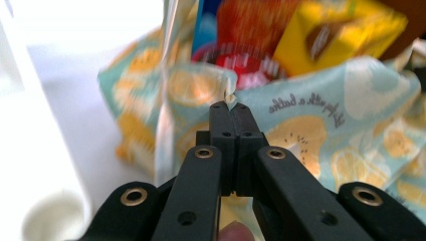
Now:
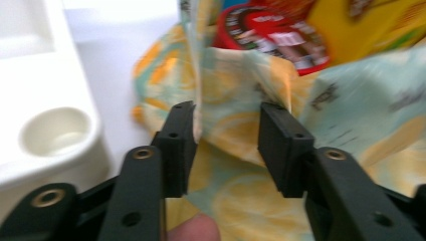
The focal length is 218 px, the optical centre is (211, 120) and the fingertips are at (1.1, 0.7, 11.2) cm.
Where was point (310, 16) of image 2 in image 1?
[275, 51]
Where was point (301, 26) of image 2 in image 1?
[267, 64]
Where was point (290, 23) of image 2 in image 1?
[257, 62]
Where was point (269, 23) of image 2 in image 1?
[237, 66]
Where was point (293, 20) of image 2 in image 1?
[259, 58]
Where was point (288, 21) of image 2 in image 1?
[254, 60]
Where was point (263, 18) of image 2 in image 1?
[231, 59]
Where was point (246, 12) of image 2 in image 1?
[217, 54]
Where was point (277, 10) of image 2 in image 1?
[244, 47]
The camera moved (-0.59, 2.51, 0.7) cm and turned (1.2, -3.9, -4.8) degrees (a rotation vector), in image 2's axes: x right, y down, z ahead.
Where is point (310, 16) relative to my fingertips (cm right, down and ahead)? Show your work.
Same point in image 1: (275, 51)
Lens distortion: small
Without the rotation = (275, 51) rotated by (-1.2, 3.9, 4.8) degrees = (297, 61)
Shift in y = 61 − 16 = 45 px
Pixels from centre = 61 − 120 = -59 px
Depth = (focal length × move down − pixels from centre × move ahead) ÷ shift = (218 × 2.51 − (-59) × 0.7) ÷ 45 = (547.18 − (-41.3)) ÷ 45 = 588.48 ÷ 45 = 13.1 cm
Right of the camera = (x − centre x) × depth ÷ focal length = (310 − 211) × 13.1 ÷ 218 = 5.9 cm
Down from the camera = (y − centre y) × depth ÷ focal length = (16 − 120) × 13.1 ÷ 218 = -6.2 cm
Offset = (right, down, depth) − fingertips = (5.9, -6.2, 13.1) − (1.1, 0.7, 11.2) = (4.8, -6.9, 1.9) cm
Would closing now pinch that exact spot? no
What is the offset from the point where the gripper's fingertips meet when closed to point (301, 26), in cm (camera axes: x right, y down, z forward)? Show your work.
Same point in image 1: (267, 64)
Lens distortion: small
Without the rotation = (267, 64) rotated by (-1.2, 3.9, 4.8) degrees = (287, 73)
Shift in y = 73 − 26 = 47 px
Pixels from centre = 73 − 120 = -47 px
Depth = (focal length × move down − pixels from centre × move ahead) ÷ shift = (218 × 2.51 − (-47) × 0.7) ÷ 47 = (547.18 − (-32.9)) ÷ 47 = 580.08 ÷ 47 = 12.3 cm
Right of the camera = (x − centre x) × depth ÷ focal length = (301 − 211) × 12.3 ÷ 218 = 5.1 cm
Down from the camera = (y − centre y) × depth ÷ focal length = (26 − 120) × 12.3 ÷ 218 = -5.3 cm
Offset = (right, down, depth) − fingertips = (5.1, -5.3, 12.3) − (1.1, 0.7, 11.2) = (4.0, -6.0, 1.1) cm
Would closing now pinch that exact spot? no
